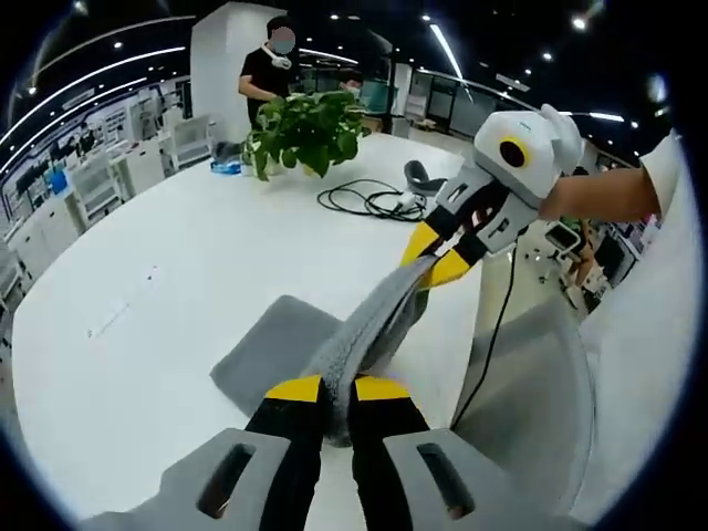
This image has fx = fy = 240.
Q1. The spot at pixel (219, 104) or the spot at pixel (340, 429), farther from camera?
A1. The spot at pixel (219, 104).

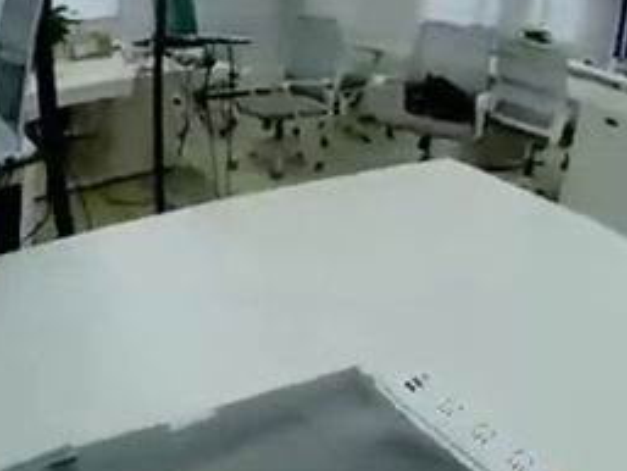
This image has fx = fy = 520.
Q2. The spot at pixel (301, 408) or the spot at pixel (147, 59), farther from camera?
A2. The spot at pixel (147, 59).

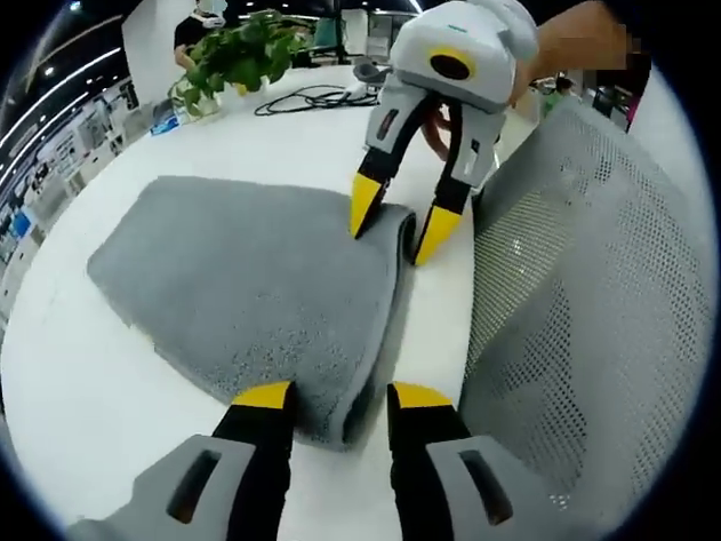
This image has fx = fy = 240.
Q3. The spot at pixel (202, 148) or the spot at pixel (353, 275), farther from camera?
A3. The spot at pixel (202, 148).

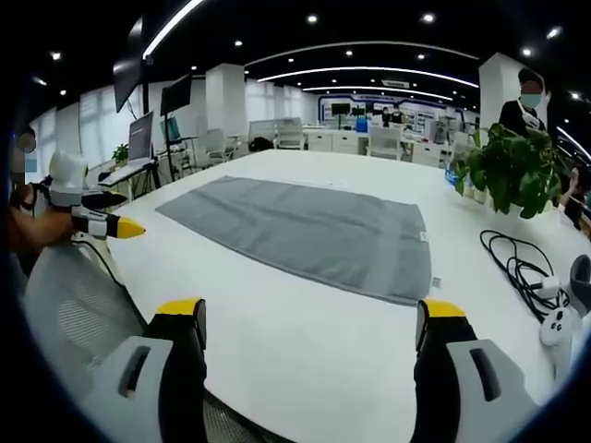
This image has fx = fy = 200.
Q4. The spot at pixel (405, 182) or the spot at pixel (228, 357), farther from camera?
A4. The spot at pixel (405, 182).

